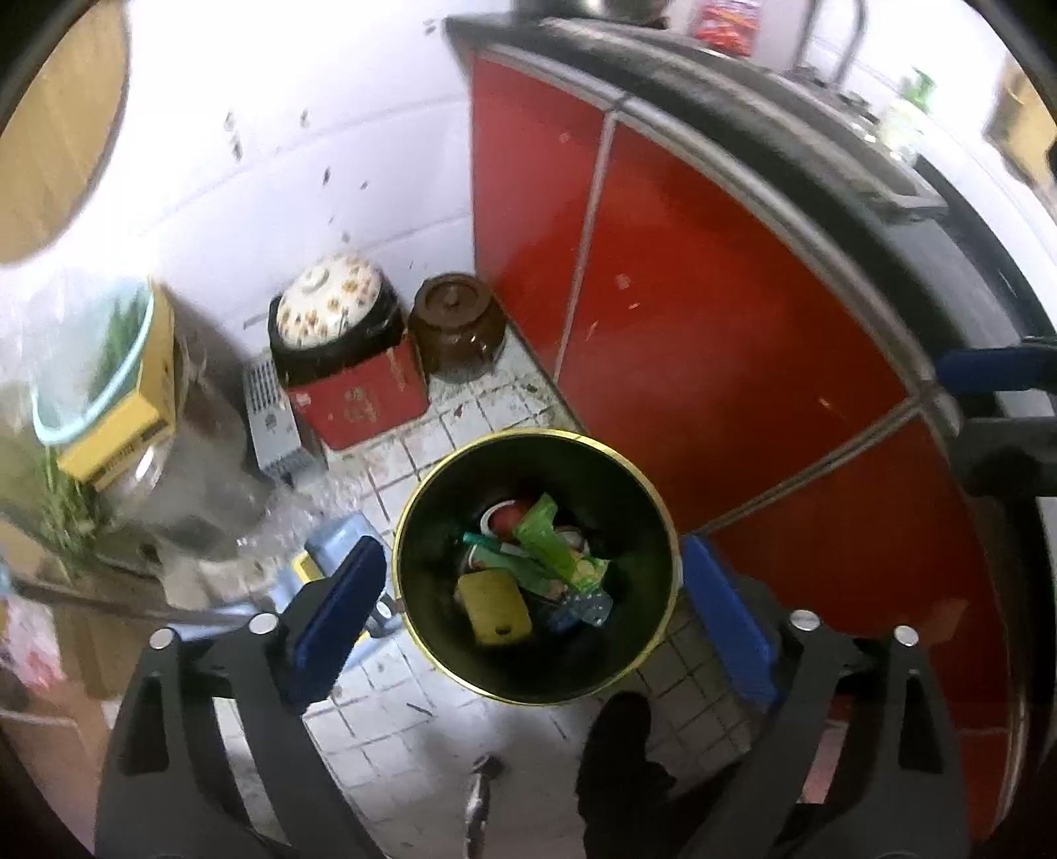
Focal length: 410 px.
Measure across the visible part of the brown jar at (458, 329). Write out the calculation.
Actual size ~ 25.1 cm
Endpoints: (439, 275), (477, 378)
Size in the image = sqrt((477 - 439)**2 + (378 - 275)**2) = 110 px
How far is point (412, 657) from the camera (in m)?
0.687
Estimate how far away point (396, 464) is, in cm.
87.0
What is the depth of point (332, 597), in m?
0.081
